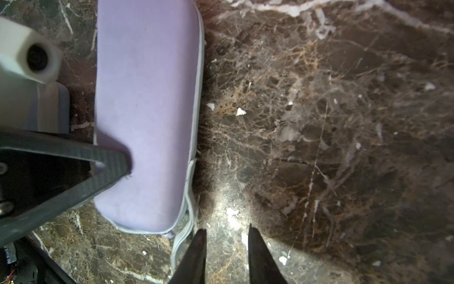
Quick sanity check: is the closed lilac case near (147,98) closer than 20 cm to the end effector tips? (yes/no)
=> yes
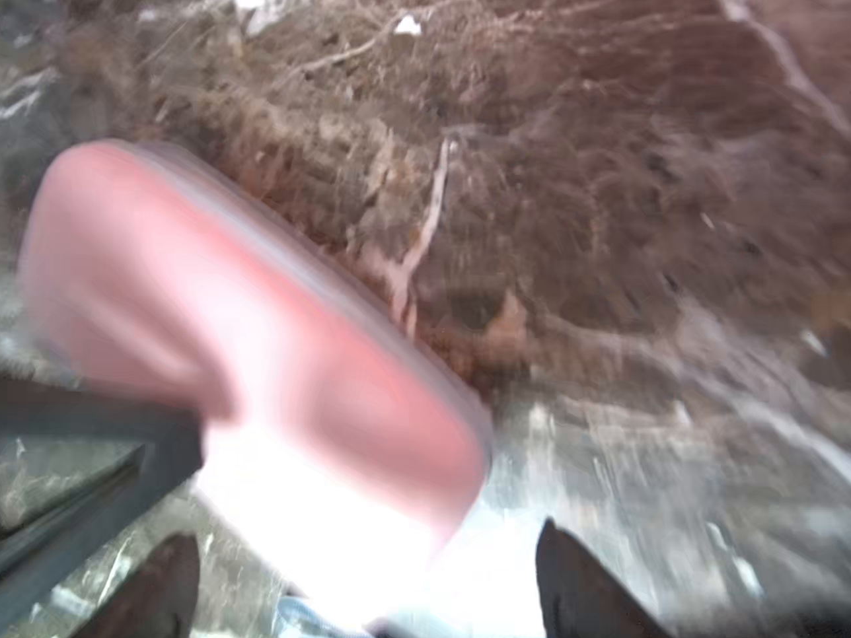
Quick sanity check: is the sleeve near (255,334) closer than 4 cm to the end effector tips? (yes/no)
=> no
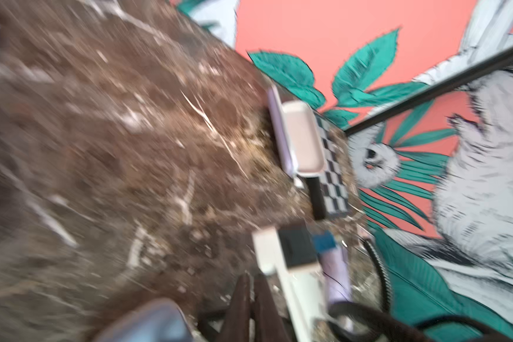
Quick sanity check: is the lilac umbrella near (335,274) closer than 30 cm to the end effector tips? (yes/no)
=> no
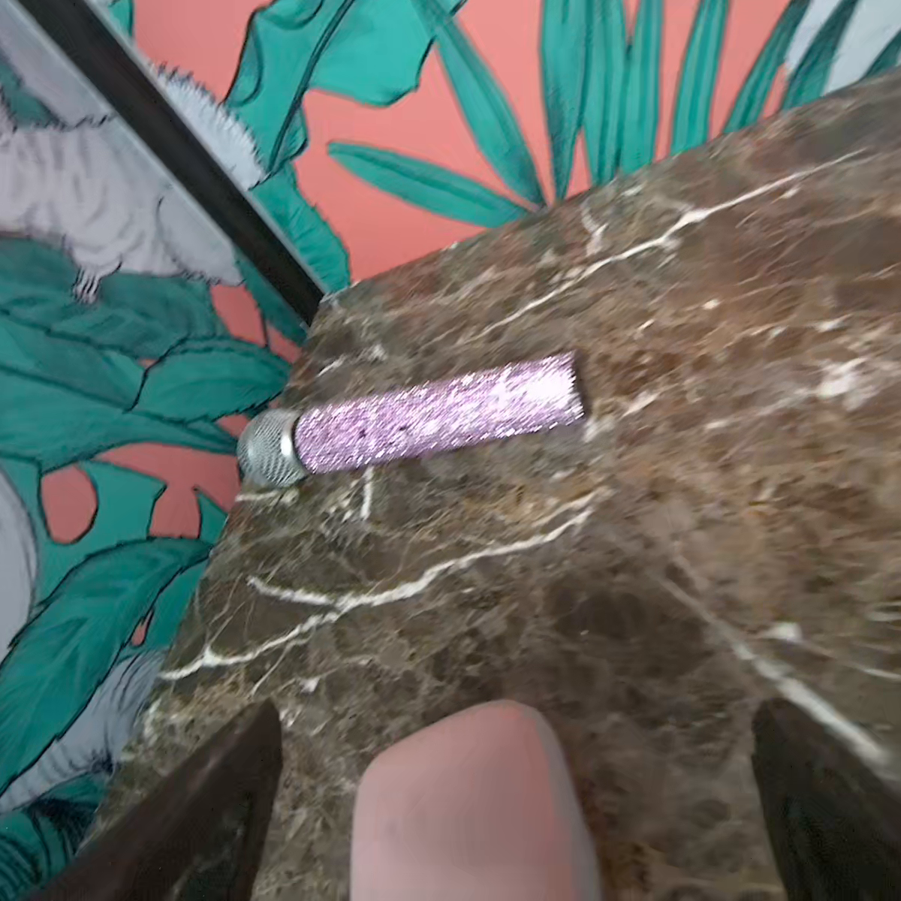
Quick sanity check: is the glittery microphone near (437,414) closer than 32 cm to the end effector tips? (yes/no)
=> yes
